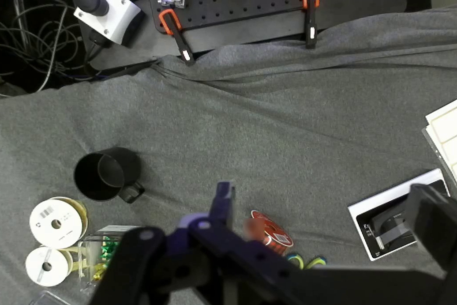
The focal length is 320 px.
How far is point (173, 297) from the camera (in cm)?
67.9
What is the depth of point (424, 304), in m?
0.082
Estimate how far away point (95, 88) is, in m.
0.618
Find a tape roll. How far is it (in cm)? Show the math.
Pixel: (56, 221)
Edges: (37, 205), (74, 242)
Span in the image = √((74 − 37)² + (242 − 205)²) = 52 px
True span ≈ 10.1 cm
Depth = focal length × true span / span in the image = 320 × 10.1 / 52 = 62.2 cm
